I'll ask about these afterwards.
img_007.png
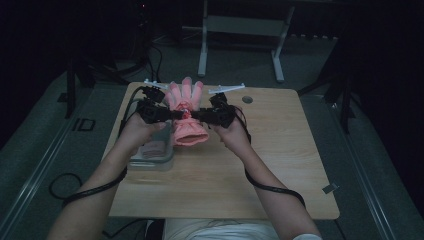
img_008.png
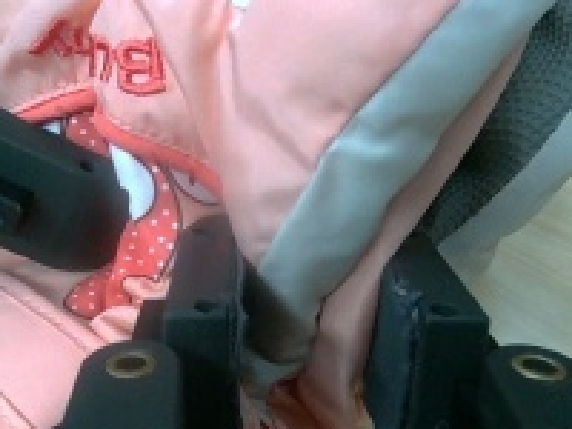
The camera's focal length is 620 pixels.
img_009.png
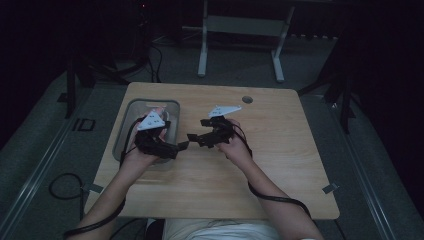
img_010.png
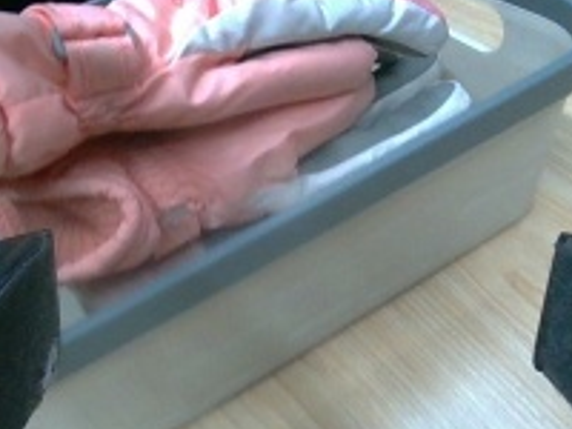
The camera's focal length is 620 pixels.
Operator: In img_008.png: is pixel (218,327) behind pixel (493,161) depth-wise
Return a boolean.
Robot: false
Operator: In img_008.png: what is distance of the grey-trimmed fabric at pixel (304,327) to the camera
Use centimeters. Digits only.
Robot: 8.9
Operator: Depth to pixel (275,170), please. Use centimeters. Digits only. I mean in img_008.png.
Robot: 8.1
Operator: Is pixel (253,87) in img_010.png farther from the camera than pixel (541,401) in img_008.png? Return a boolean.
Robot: true
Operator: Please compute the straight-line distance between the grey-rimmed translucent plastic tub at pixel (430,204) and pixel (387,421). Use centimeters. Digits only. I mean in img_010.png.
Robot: 8.1
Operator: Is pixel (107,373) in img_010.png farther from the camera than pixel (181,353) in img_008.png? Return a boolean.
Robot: true
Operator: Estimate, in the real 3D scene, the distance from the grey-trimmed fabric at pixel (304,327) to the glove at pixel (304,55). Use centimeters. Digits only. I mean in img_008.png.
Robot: 3.8
